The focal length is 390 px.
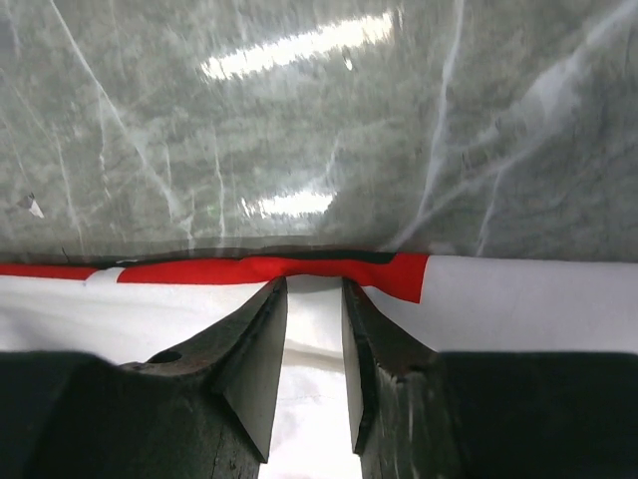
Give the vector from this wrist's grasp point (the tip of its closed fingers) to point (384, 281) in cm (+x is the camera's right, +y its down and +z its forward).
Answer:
(2.6, -0.2, -0.7)

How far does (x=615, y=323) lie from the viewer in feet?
0.399

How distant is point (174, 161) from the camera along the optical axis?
0.154 metres

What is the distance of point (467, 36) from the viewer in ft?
0.331

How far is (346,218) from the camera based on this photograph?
13.9 cm

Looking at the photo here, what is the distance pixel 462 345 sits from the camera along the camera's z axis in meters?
0.147

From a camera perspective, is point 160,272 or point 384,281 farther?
point 160,272

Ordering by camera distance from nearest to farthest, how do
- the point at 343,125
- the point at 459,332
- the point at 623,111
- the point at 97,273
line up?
1. the point at 623,111
2. the point at 343,125
3. the point at 459,332
4. the point at 97,273

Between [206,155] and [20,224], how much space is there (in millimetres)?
141

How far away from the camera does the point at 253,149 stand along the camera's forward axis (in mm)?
139

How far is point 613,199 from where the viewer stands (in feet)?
0.351

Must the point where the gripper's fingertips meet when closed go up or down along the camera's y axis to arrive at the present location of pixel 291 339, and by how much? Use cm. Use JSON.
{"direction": "down", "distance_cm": 2.8}

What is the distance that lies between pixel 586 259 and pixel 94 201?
0.200m

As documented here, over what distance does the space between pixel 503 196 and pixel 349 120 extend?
5.2 cm

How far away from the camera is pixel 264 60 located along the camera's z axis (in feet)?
0.401

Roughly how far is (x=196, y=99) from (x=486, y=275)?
0.117 metres

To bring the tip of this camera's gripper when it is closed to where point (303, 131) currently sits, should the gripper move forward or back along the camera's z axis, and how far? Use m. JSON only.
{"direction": "back", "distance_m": 0.020}

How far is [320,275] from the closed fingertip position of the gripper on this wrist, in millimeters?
5

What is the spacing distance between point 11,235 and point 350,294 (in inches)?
8.34

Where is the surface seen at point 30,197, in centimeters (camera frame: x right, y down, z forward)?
(-15.2, -2.1, 19.8)

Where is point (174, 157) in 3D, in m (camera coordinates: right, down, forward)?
(-0.060, -0.031, 0.153)

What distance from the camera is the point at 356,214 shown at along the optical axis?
0.137 meters

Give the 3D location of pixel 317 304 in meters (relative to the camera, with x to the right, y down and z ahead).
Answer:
(-0.004, 0.028, 0.162)

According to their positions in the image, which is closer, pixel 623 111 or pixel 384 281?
pixel 623 111

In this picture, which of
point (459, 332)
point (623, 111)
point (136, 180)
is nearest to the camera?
point (623, 111)

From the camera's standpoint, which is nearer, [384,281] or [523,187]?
[523,187]

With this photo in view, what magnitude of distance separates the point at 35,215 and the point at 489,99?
0.728ft
